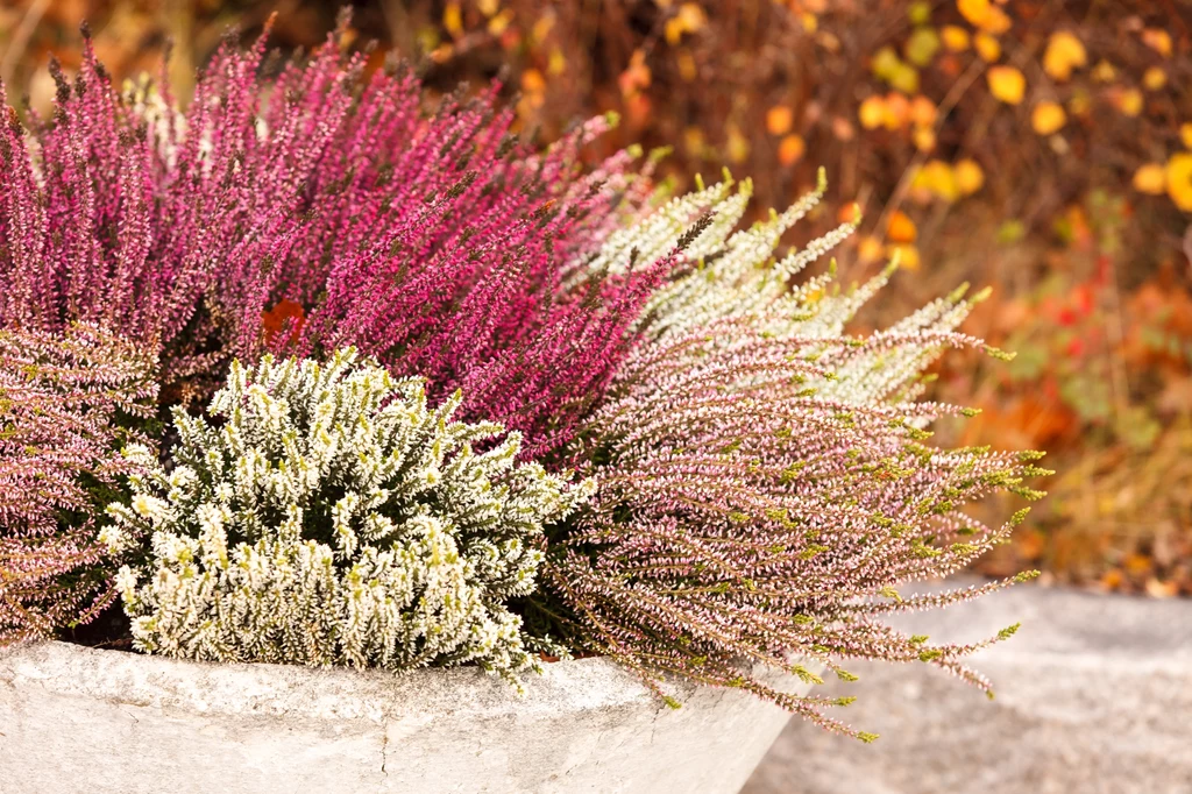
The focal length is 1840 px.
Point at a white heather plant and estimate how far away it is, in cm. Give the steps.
Location: (338, 527)
Edge pixels: (108, 527), (581, 502)
Size in pixels = √((581 - 108)² + (527 - 502)²) = 474 px
Physical size ≈ 22.0 cm
Depth = focal length · physical size / size in pixels = 1840 · 22.0 / 474 = 85.4 cm
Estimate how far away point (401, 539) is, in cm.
86.3
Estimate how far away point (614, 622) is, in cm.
90.9
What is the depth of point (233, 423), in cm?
85.5
